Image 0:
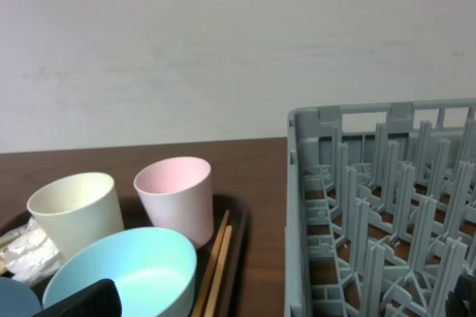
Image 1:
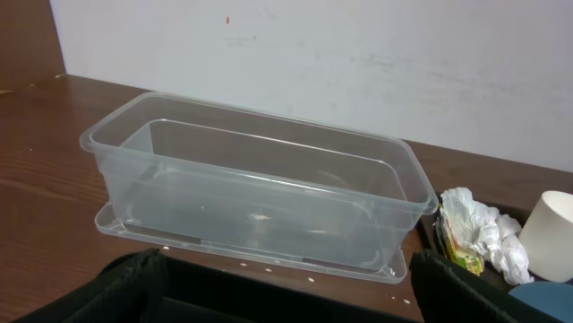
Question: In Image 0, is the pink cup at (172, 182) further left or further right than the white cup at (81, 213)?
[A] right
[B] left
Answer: [A]

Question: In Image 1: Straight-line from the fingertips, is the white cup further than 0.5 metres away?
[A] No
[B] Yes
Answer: [A]

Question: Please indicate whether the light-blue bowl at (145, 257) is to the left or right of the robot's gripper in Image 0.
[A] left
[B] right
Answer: [A]

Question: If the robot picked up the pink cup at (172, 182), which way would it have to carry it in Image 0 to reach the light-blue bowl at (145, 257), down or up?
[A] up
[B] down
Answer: [B]

